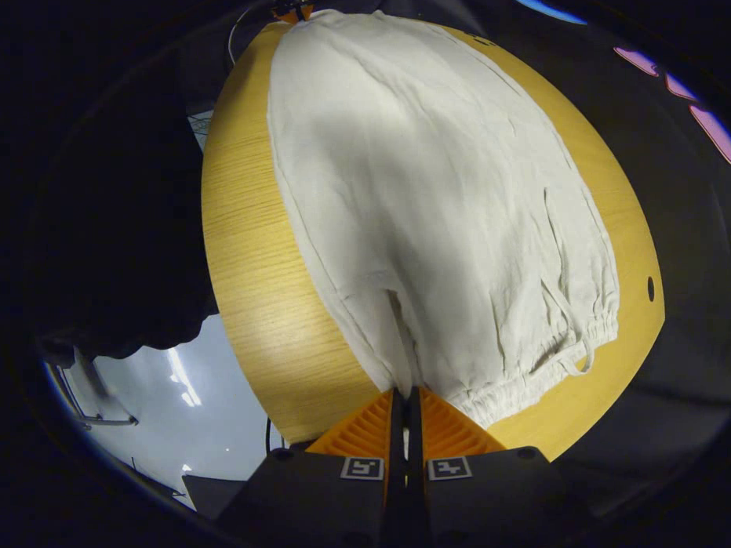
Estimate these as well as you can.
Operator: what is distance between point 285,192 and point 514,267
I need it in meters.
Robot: Around 0.170 m, point to point.
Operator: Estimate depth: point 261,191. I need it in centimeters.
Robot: It's roughly 14.6 cm from the lens.
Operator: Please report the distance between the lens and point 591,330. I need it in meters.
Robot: The depth is 0.171 m.
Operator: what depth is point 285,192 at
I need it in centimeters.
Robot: The depth is 14.5 cm.
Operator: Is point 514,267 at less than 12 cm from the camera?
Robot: No
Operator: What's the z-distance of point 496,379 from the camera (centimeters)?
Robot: 14.4 cm.
